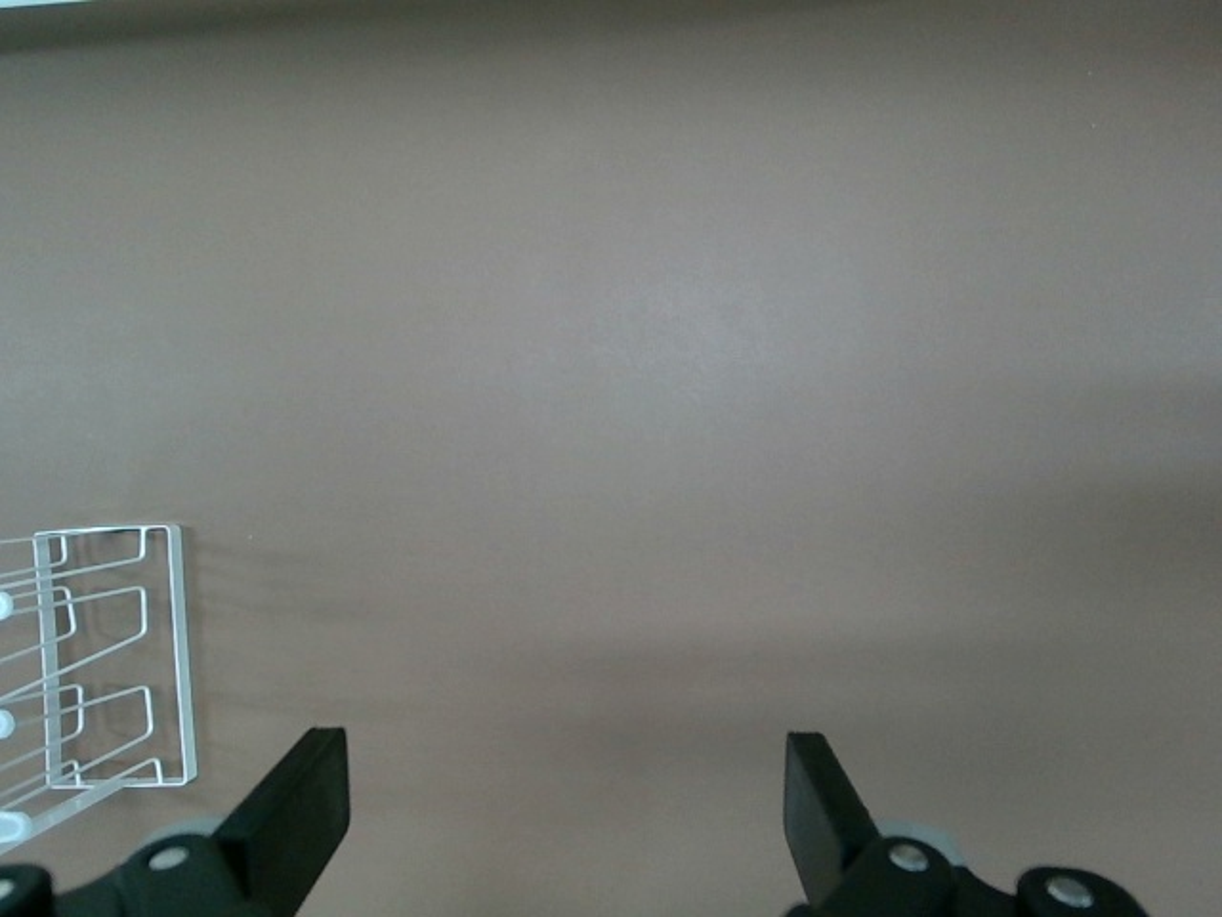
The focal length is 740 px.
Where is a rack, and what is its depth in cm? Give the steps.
Pixel: (107, 660)
Edges: (99, 526), (99, 801)
Size in pixels = 801 - 526 = 275 px
True size ≈ 23.2 cm
Depth = focal length · true size / size in pixels = 740 · 23.2 / 275 = 62.4 cm
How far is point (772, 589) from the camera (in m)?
0.583
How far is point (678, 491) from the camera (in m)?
0.590
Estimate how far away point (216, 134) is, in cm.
62.8
